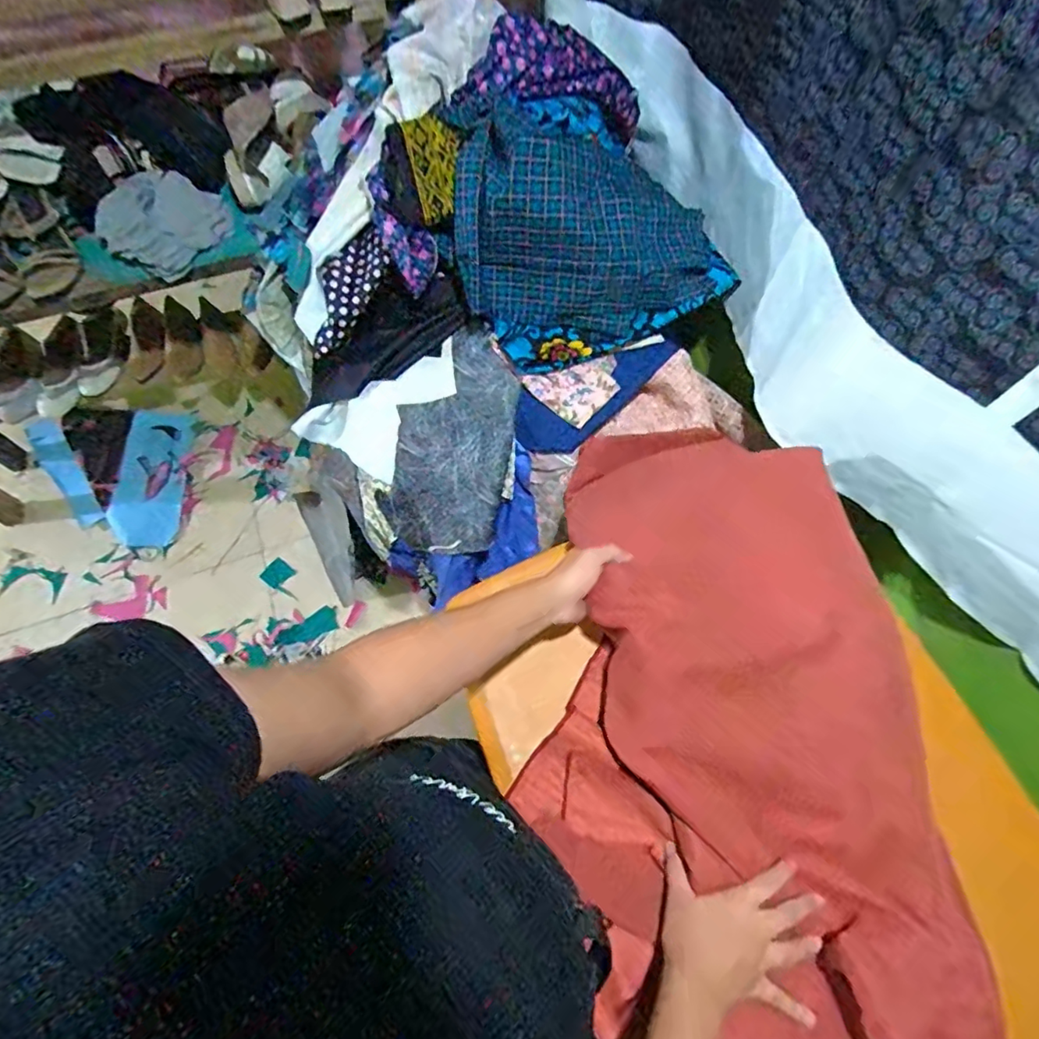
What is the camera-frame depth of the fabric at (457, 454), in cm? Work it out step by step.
Opposite edges: (476, 327), (426, 551)
True size across the view ≈ 34.6 cm
Apparent size = sqrt((476 - 426)^2 + (551 - 327)^2) = 230 px
Focal length ≈ 560 px
Distance = focal length * true size / apparent size = 560 * 34.6 / 230 = 84.2 cm
